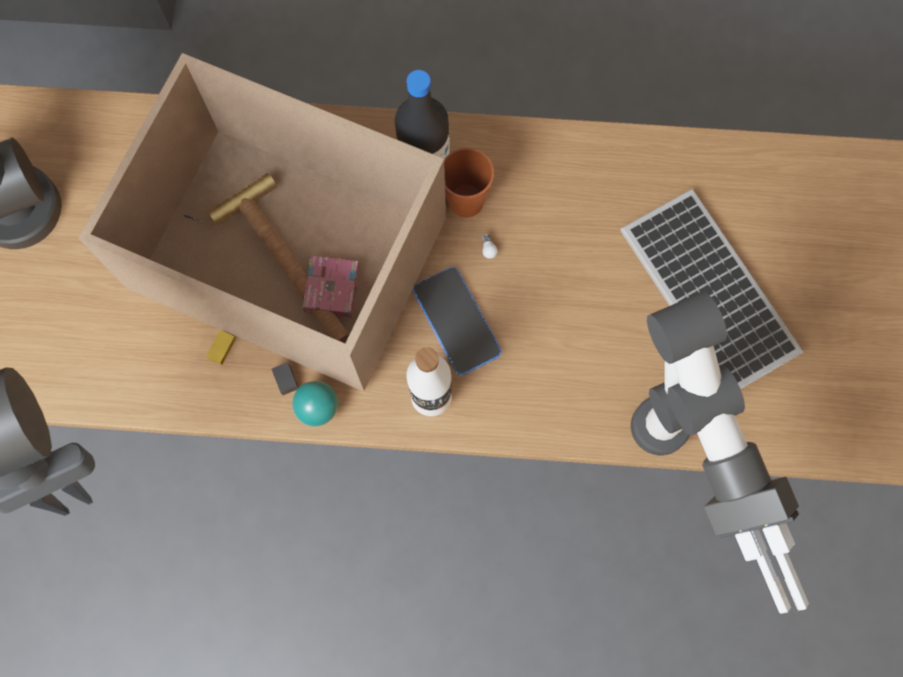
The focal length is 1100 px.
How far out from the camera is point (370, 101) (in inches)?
102.22

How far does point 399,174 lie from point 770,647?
52.13 inches

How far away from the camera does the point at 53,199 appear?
66.48 inches

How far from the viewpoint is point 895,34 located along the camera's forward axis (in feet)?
8.63

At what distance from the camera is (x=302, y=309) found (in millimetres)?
1671

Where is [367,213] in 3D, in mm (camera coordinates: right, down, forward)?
(-130, -193, 1711)

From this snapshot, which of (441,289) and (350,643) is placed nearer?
(441,289)

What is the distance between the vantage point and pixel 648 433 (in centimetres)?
158.5

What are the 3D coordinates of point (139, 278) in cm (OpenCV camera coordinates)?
(-43.9, -8.5, 155.5)

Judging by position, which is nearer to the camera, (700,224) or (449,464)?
(700,224)

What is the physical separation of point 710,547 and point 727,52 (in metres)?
1.16

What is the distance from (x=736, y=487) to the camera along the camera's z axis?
4.330 feet

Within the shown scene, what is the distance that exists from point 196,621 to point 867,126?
73.49 inches

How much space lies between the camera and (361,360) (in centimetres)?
152.5

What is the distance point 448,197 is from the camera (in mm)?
1642

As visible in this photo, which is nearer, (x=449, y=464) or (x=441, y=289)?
(x=441, y=289)

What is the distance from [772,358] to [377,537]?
40.16 inches
